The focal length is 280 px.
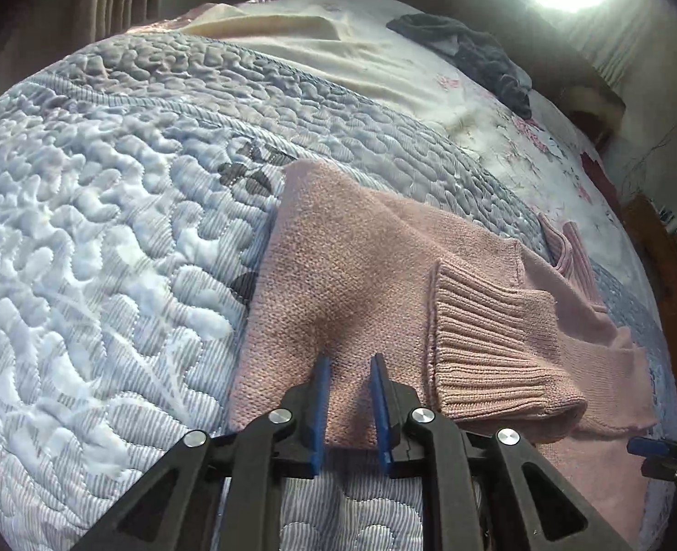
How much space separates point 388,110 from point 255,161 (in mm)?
191

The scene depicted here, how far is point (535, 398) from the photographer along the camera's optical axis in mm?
114

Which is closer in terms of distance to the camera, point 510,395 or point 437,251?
point 510,395

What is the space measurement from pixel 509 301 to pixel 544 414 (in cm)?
7.5

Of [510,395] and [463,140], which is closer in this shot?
[510,395]

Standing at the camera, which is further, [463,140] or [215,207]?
[463,140]

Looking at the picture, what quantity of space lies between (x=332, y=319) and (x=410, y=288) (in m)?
0.05

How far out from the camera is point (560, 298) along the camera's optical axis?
238 mm

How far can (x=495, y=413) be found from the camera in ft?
0.35

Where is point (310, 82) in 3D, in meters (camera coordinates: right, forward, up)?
(-0.033, 0.259, 0.214)

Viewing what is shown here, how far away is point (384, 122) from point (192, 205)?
20.7 centimetres

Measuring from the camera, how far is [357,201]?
0.468 feet

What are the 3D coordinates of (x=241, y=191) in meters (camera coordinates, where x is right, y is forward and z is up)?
(-0.055, 0.149, 0.048)

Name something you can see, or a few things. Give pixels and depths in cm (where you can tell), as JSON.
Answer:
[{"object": "quilt", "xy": [98, 252]}, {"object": "cream floral sheet", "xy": [395, 77], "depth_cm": 37.2}, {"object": "pink sweater", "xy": [349, 272], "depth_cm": 12.4}, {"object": "dark garment", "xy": [478, 56]}]

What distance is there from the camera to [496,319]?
148mm

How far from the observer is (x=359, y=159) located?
20.5cm

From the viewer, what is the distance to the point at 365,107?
0.852 feet

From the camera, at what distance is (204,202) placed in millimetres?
136
